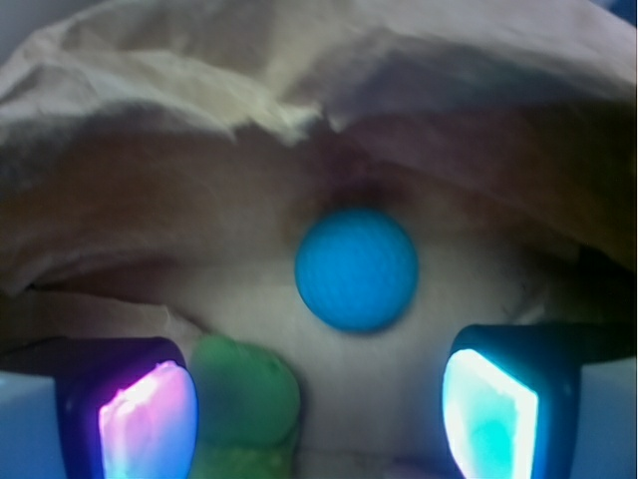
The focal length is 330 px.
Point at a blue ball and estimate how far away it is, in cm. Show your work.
Position in the image: (356, 270)
Edges: (294, 270), (418, 270)
Size in the image = 418 - 294 = 124 px
Actual size: about 3.9 cm
Distance from the camera = focal length * actual size / size in the image = 330 * 3.9 / 124 = 10.4 cm
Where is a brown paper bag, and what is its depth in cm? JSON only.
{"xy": [199, 90], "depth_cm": 5.0}
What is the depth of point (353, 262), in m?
0.097
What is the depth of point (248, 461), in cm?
9.0
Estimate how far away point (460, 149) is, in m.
0.077
